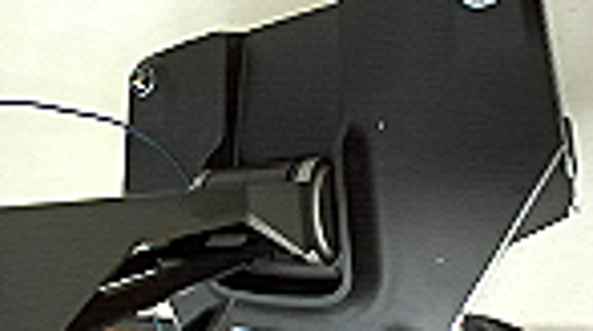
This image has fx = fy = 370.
please estimate depth for the spot at x=373, y=280
Reply in plain English.
It's about 41.6 cm away.

Say the depth of the spot at x=465, y=203. Reply in plain English.
Around 39.1 cm.

Give me the depth of the spot at x=397, y=324. Reply in plain English.
I'd say 40.2 cm.

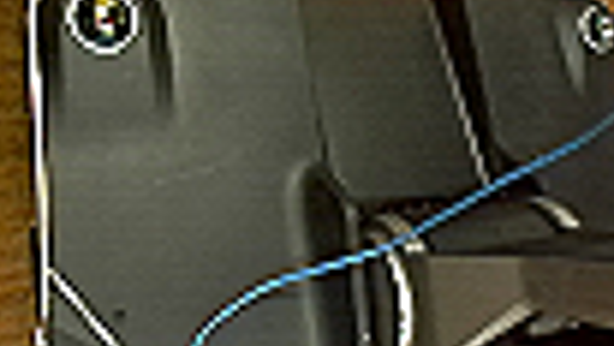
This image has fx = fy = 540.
please estimate depth for the spot at x=461, y=80
Reply in plain English.
It's about 58.2 cm away.

Say the depth of the spot at x=265, y=247. Reply in plain English.
Around 44.0 cm.

Give me the depth of the spot at x=181, y=146. Reply in plain English.
I'd say 44.3 cm.

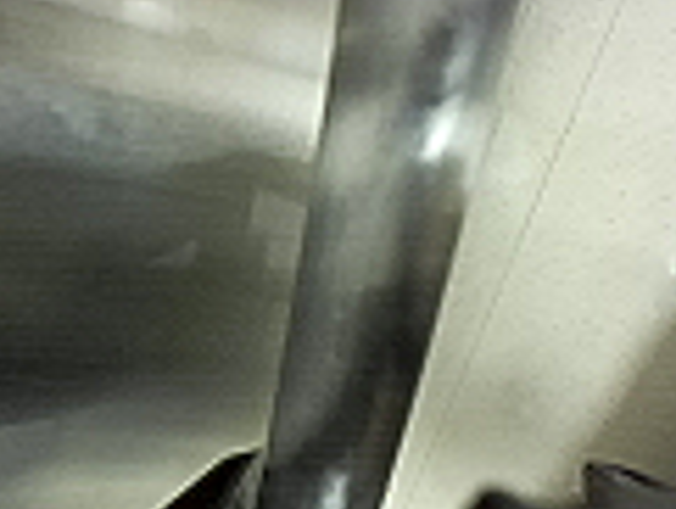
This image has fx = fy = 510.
please estimate depth for the spot at x=377, y=388
Reply in plain English.
It's about 10.4 cm away.

Say the depth of the spot at x=388, y=366. Reply in plain English.
Around 10.2 cm.

Give me the depth of the spot at x=248, y=495. Reply in plain English.
I'd say 11.4 cm.

